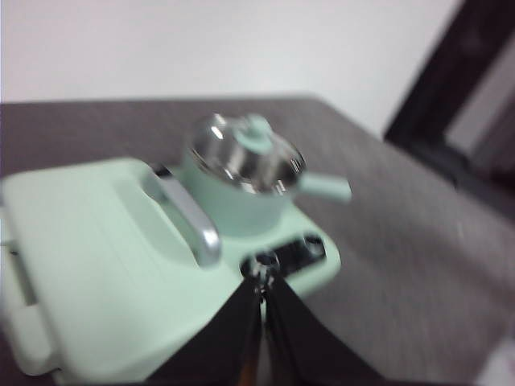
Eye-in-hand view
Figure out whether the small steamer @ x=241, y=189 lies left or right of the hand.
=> left
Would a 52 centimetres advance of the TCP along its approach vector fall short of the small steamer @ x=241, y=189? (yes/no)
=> No
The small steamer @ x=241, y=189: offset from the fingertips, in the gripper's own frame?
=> 2.5 centimetres left; 6.7 centimetres down; 27.6 centimetres forward
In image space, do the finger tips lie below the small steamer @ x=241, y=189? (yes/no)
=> Yes
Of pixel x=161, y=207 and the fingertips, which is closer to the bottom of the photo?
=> The fingertips
